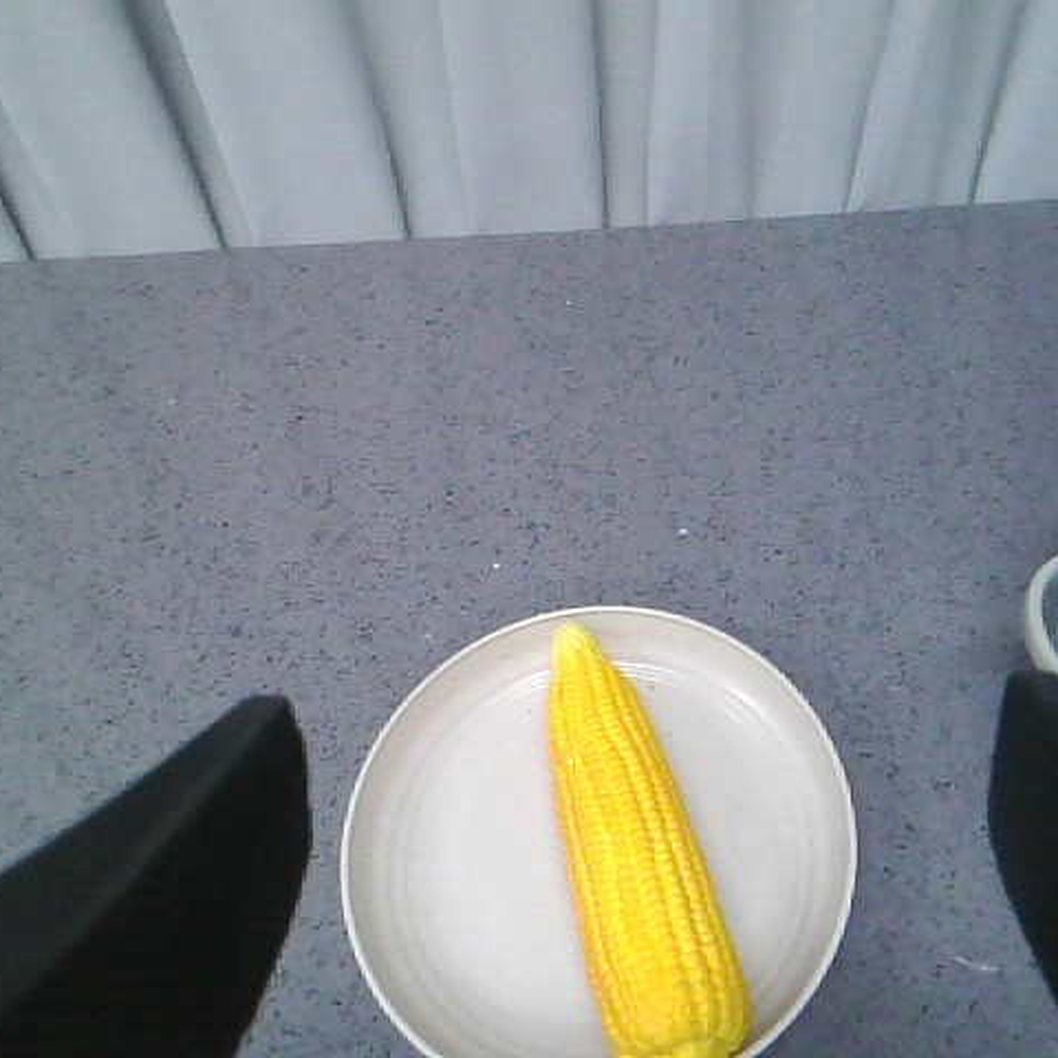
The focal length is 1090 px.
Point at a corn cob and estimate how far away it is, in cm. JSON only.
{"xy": [660, 953], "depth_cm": 36.1}
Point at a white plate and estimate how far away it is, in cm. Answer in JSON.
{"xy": [459, 913], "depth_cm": 41.7}
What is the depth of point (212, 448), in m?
0.591
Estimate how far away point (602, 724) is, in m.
0.424
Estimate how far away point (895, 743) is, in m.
0.466
